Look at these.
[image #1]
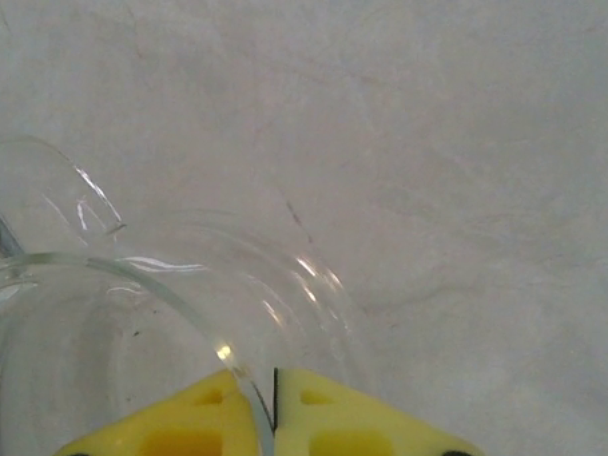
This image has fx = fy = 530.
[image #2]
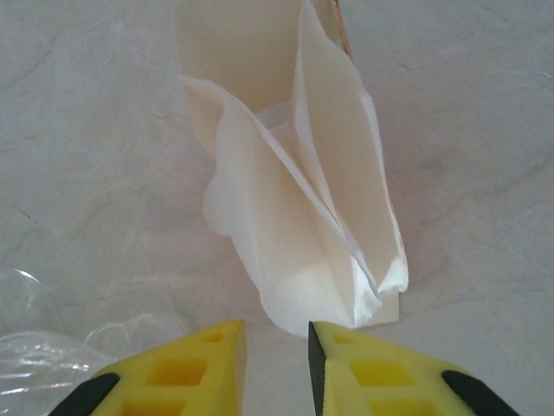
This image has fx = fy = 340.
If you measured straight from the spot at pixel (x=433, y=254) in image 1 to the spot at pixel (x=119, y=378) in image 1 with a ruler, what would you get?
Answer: Around 12.3 cm.
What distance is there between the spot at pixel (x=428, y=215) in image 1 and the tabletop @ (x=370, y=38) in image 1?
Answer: approx 7.2 cm
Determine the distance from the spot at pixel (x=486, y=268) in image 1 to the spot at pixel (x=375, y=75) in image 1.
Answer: Looks like 8.1 cm.
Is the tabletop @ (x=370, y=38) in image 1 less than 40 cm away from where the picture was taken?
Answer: yes
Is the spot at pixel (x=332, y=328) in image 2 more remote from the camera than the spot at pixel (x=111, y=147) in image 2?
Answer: no
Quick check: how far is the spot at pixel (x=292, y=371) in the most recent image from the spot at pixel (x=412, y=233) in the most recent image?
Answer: It comes to 10.3 cm.
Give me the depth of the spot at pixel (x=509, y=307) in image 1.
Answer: Estimated at 18.9 cm.
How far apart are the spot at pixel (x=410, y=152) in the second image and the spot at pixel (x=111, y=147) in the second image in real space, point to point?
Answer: About 19.6 cm, straight-line.
